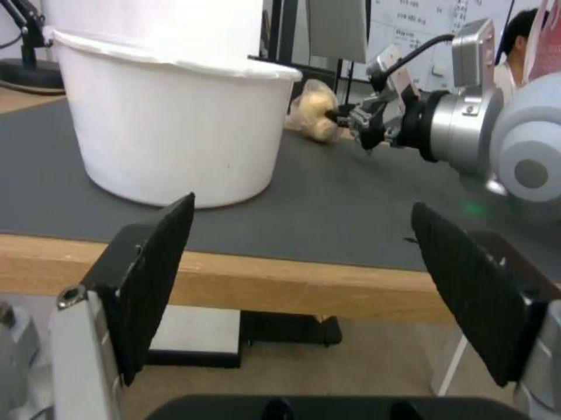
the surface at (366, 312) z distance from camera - 22.4 cm
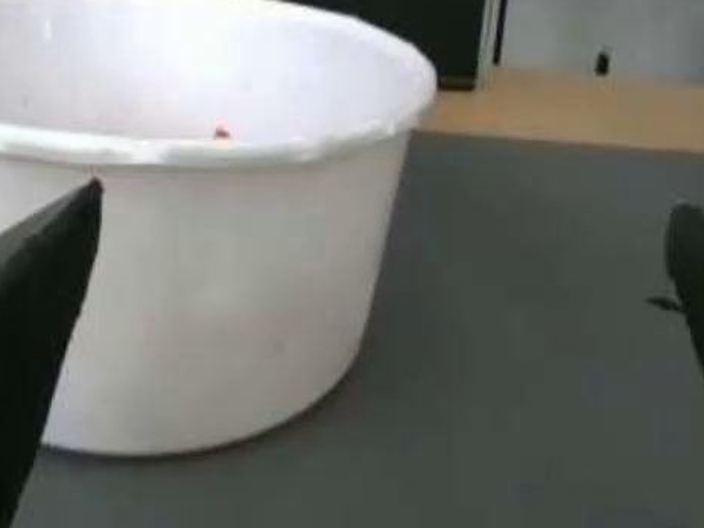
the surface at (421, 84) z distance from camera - 28.9 cm
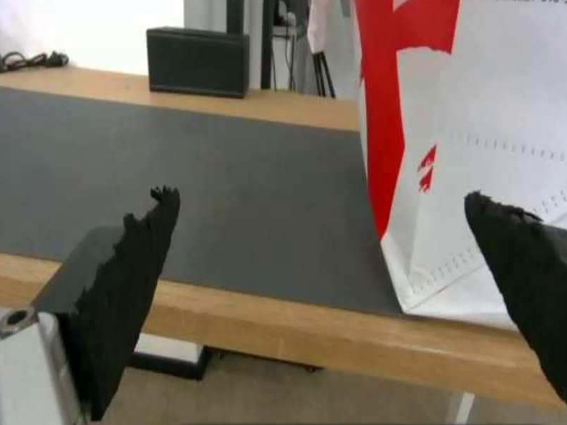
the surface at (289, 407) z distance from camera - 121.3 cm
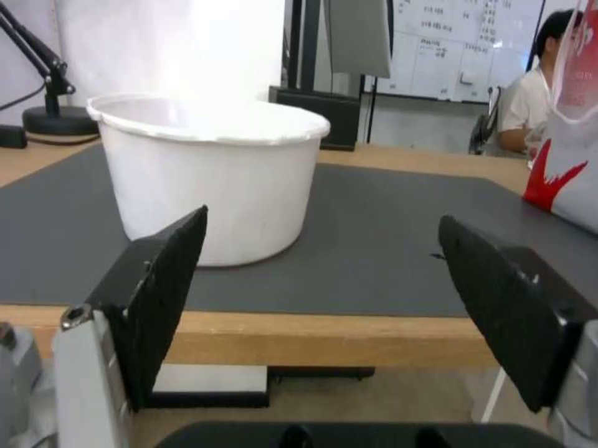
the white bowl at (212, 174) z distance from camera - 23.1 cm
